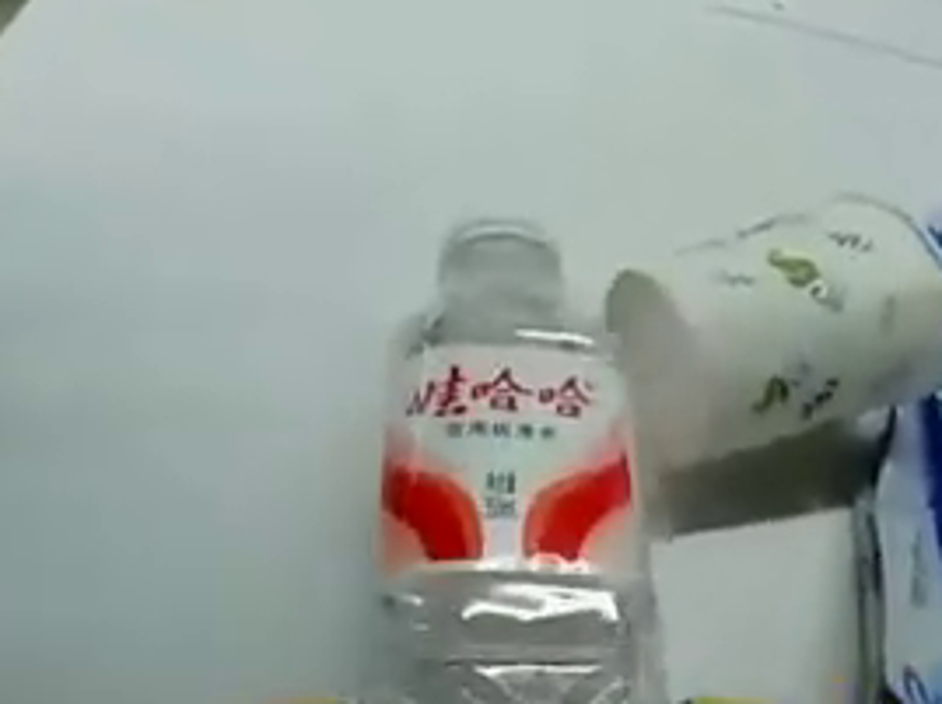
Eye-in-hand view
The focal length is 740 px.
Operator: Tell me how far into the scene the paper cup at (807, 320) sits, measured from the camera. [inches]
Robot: 6.6 in
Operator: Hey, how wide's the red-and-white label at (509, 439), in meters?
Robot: 0.045 m
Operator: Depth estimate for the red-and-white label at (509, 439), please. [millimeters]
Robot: 134 mm
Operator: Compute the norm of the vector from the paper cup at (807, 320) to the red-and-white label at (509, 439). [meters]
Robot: 0.082 m
